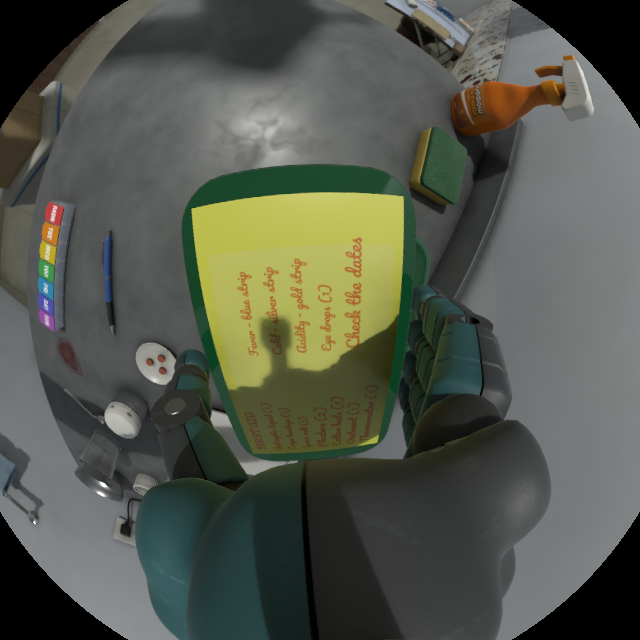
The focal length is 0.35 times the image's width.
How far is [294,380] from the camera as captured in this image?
0.17 metres

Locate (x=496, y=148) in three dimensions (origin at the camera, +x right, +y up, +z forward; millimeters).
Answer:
(287, 279, 206)

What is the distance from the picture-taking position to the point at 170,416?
0.293 ft

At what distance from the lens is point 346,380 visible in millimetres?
178

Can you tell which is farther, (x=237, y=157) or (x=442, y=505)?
(x=237, y=157)

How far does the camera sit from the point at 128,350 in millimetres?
233

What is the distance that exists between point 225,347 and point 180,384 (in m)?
0.05

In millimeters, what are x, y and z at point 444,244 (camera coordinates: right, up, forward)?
(182, 111, 282)

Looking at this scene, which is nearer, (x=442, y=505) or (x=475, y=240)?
(x=442, y=505)

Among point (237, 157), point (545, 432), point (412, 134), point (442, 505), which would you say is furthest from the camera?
point (412, 134)

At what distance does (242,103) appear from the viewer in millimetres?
155

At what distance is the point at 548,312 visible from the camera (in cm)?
14.0

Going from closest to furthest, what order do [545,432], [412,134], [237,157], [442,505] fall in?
[442,505] → [545,432] → [237,157] → [412,134]

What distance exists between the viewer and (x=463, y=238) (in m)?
0.26

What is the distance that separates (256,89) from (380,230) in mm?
230

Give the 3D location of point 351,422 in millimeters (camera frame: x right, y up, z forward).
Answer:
(30, -99, 200)

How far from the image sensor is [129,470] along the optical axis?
32.7cm

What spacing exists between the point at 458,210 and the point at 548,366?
249mm

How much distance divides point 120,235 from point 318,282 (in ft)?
0.81

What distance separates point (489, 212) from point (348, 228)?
244mm

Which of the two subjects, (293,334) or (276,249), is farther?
(293,334)

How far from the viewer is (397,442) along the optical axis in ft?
0.86

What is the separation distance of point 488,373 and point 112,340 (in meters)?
0.38
